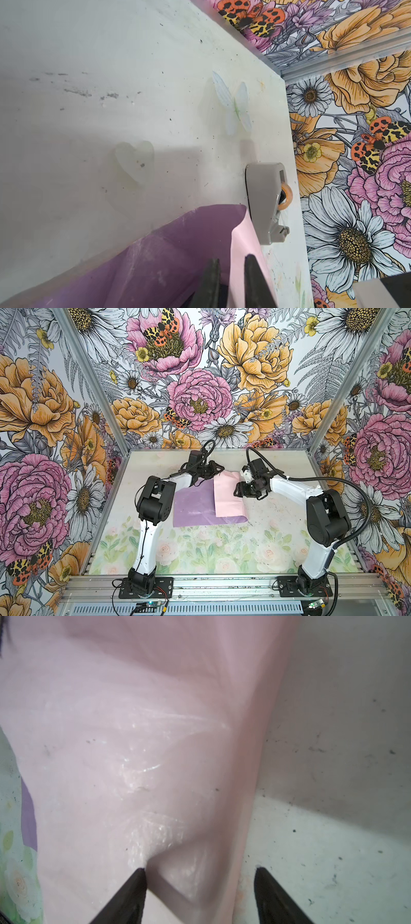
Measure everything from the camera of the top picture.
Can you tell me the distance from the gripper's fingers to the small grey tape dispenser at 261,198 (mm)?
around 215 mm

